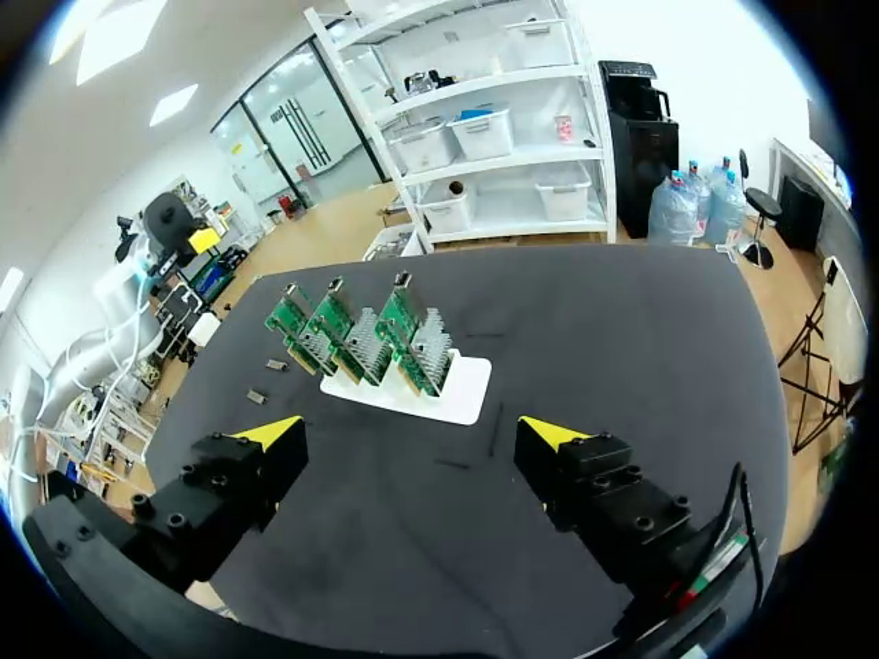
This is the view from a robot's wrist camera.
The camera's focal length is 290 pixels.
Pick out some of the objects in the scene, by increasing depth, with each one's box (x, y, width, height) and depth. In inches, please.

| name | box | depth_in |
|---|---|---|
| green circuit board | [376, 272, 65, 125] | 8.9 |
| white plastic stand | [320, 349, 172, 77] | 11.8 |
| green circuit board | [265, 283, 71, 92] | 11.8 |
| clear plastic bin | [448, 107, 66, 54] | 44.3 |
| white storage shelf | [402, 144, 201, 41] | 44.7 |
| clear plastic bin | [536, 163, 56, 59] | 47.8 |
| clear plastic bin | [389, 118, 70, 55] | 49.8 |
| white storage shelf | [430, 188, 177, 55] | 60.2 |
| clear plastic bin | [418, 181, 57, 54] | 61.2 |

